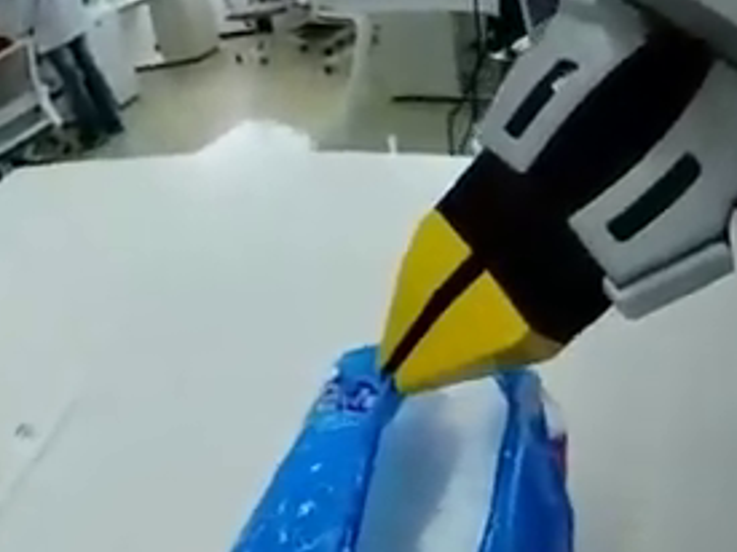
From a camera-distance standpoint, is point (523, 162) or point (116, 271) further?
point (116, 271)

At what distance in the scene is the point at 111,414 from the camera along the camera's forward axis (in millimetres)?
406

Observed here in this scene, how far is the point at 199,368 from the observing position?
1.429 feet

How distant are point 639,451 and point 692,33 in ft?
0.953

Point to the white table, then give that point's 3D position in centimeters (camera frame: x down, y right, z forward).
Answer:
[135, 338], at (5.4, -20.8, 47.5)

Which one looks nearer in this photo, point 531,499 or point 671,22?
point 671,22

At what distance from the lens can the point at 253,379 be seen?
418 millimetres

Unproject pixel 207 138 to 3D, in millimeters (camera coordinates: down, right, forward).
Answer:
(-766, -866, 2953)

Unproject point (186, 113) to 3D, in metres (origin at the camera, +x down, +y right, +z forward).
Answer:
(-1.051, -1.141, 3.384)

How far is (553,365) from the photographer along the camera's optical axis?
390mm

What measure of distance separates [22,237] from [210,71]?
384.6 cm

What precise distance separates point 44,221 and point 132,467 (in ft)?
1.673

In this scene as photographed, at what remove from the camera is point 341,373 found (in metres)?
0.178

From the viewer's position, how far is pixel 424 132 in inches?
101.65

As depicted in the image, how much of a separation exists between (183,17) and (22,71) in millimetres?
2138

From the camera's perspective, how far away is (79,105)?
10.551 feet

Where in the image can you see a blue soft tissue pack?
(478, 513)

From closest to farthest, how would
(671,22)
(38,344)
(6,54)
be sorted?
(671,22) → (38,344) → (6,54)

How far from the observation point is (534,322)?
12.9cm
